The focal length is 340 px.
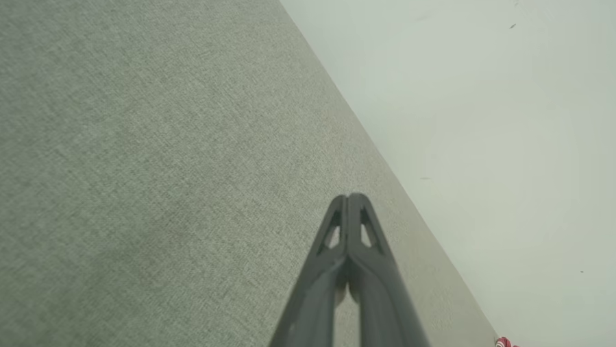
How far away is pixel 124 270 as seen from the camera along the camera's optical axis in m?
0.15

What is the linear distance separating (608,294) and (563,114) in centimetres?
42.4

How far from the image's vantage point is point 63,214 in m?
0.14

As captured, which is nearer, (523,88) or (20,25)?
(20,25)

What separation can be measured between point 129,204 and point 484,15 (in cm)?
55.6

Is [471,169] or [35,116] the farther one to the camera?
[471,169]

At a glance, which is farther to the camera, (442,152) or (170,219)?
(442,152)

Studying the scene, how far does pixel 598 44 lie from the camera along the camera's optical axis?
471 mm

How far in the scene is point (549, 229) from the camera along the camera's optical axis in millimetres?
622

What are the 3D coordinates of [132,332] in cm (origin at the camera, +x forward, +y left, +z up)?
(14.5, 7.6, -6.9)

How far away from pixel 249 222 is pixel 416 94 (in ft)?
1.48

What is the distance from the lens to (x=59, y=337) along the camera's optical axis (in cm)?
12.7

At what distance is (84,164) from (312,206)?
162 millimetres

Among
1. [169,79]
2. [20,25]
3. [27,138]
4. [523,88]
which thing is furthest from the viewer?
[523,88]

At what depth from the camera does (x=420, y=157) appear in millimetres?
619

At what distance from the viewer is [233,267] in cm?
19.7

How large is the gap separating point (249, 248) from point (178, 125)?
8.8 centimetres

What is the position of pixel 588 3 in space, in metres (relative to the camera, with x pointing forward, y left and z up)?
(0.455, -0.419, 0.259)

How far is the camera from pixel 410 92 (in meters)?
0.57

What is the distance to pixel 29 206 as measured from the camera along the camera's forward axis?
0.14 meters

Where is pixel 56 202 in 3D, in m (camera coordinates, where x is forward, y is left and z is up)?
(0.145, 0.105, -0.012)

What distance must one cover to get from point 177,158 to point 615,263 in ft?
2.85

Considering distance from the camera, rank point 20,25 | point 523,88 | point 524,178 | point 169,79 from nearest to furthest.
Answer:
point 20,25 < point 169,79 < point 523,88 < point 524,178
